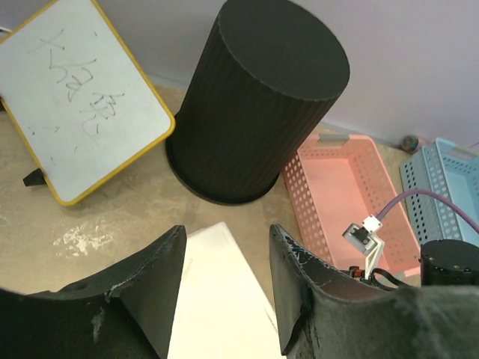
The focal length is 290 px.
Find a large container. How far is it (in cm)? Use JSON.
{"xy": [272, 72], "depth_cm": 32.6}
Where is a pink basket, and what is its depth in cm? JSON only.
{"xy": [338, 181], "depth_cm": 66.4}
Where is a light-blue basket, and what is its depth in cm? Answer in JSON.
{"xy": [441, 175], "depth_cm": 63.4}
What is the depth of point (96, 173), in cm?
41.8
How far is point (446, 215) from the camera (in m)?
0.60
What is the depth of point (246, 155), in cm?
41.9
